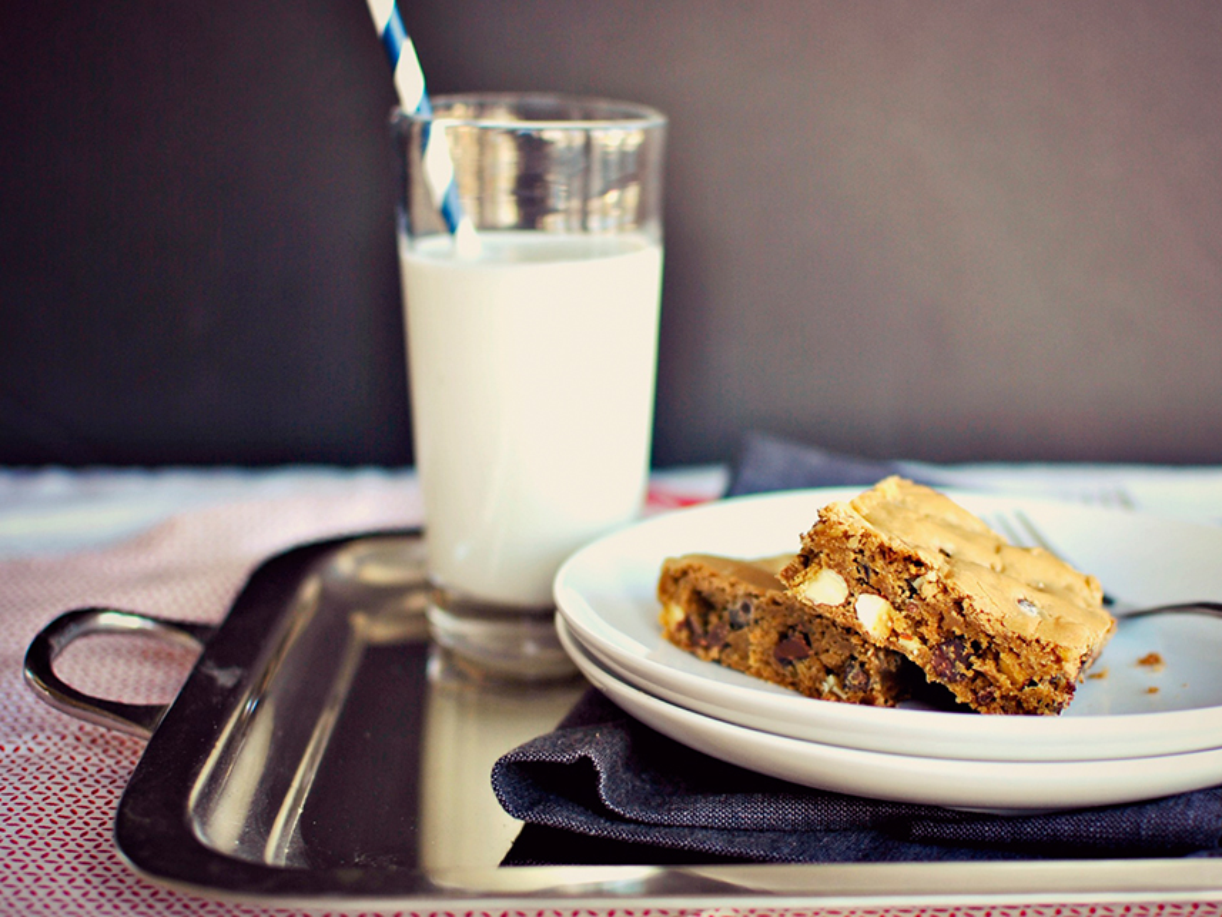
Based on this photo, what's the distance between the glass rim near (568, 101) and the frosted blondie square near (951, 598)? ~0.177 m
In this picture, how far from the camera is the glass rim near (568, 101)? ~0.442 m
Check whether the drinking glass near (525, 350) measures more than 0.14 m from side to side. True or false? false
closer one? the frosted blondie square near (951, 598) / the drinking glass near (525, 350) the frosted blondie square
Okay, and how long is the drinking glass near (525, 350)? ~0.143 m
Estimate the actual length of the glass rim near (568, 101). ~0.071 m
